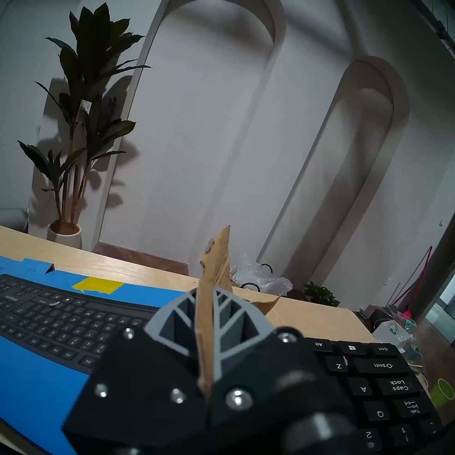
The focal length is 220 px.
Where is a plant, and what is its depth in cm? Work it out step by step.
Location: (320, 296)
Opposite edges: (305, 288), (339, 303)
Size in the image = sqrt((339 - 305)**2 + (303 - 288)**2) = 37 px
True size ~ 33.5 cm
Depth = focal length * true size / size in the image = 220 * 33.5 / 37 = 199.2 cm
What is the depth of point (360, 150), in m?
1.852
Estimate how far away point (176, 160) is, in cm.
167.4
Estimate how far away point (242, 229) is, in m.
1.762
